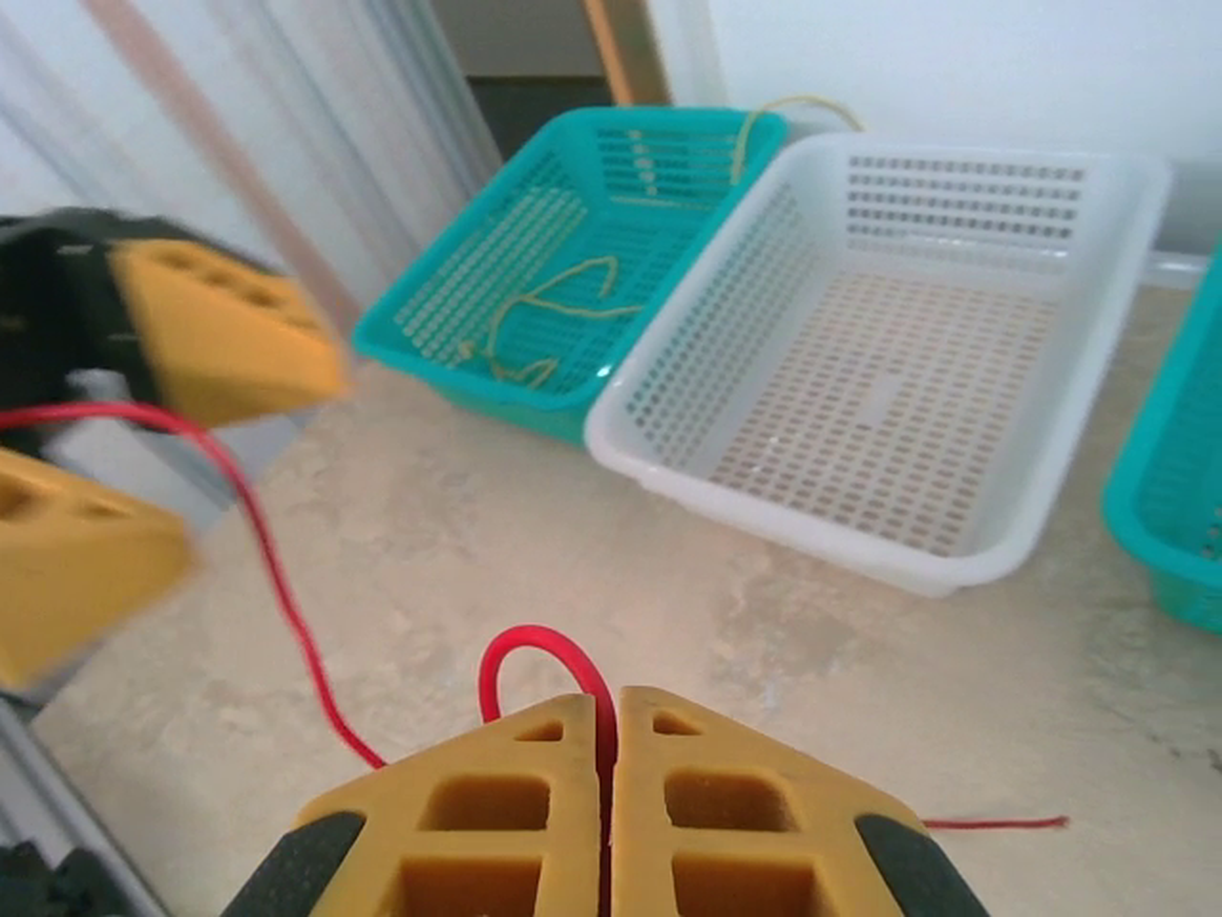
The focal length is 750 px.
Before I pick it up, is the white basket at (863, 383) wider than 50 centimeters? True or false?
False
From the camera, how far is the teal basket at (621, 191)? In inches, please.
31 inches
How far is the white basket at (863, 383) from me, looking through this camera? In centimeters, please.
56 centimeters
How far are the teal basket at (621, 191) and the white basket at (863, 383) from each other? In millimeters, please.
360 millimeters
